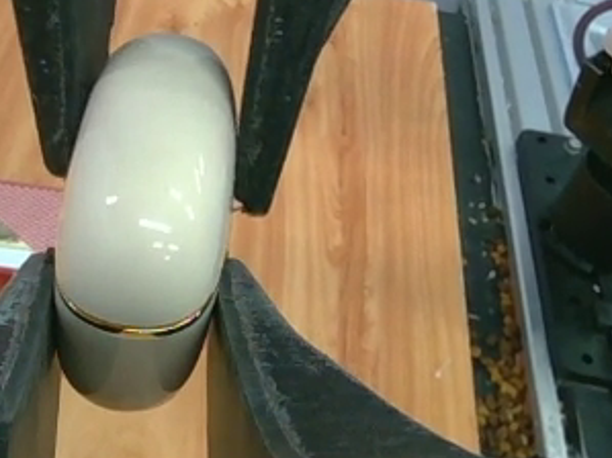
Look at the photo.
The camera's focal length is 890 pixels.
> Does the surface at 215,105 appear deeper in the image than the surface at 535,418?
no
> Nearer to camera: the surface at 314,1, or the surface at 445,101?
It looks like the surface at 314,1 is nearer.
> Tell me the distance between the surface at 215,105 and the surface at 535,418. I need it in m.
Roughly 0.406 m in a straight line.
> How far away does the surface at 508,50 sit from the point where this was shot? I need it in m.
Maybe 0.720 m.
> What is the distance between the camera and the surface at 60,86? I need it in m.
0.125 m, roughly.
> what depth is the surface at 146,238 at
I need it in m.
Its depth is about 0.114 m.
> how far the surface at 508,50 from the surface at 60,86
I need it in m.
It's about 0.636 m.
